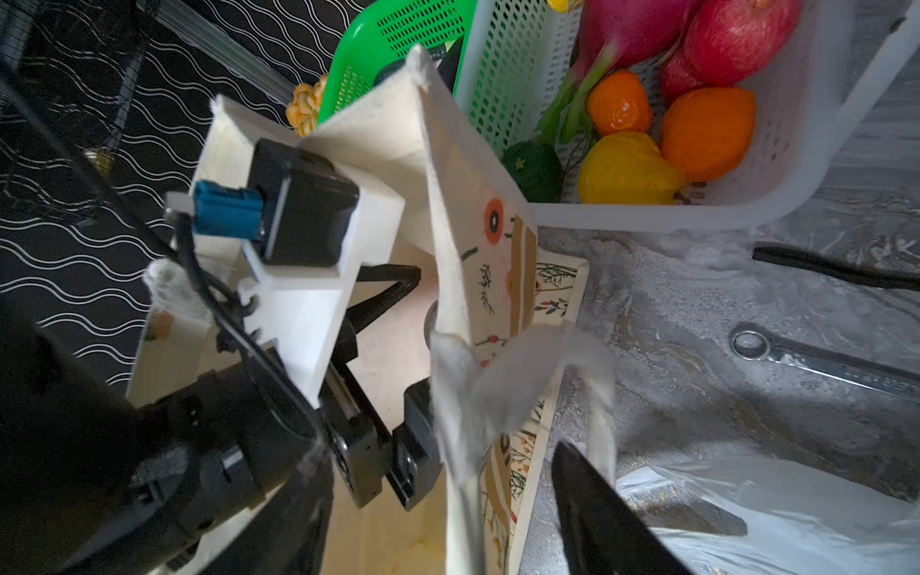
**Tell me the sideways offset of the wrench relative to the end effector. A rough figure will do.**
right: 243 mm

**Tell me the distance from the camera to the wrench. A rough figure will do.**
approx. 247 mm

